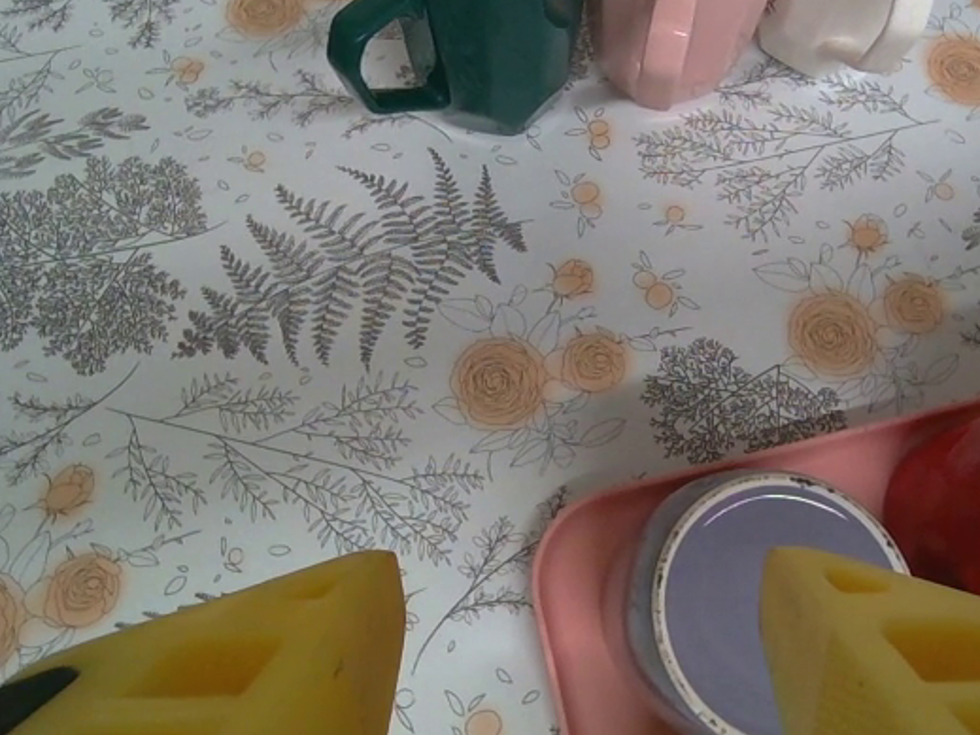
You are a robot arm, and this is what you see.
Question: If this photo were rotated 180 degrees, would the pink mug end up right of centre?
Answer: no

Question: To get the pink mug more centred, should the arm rotate the camera a bit right?
Answer: yes

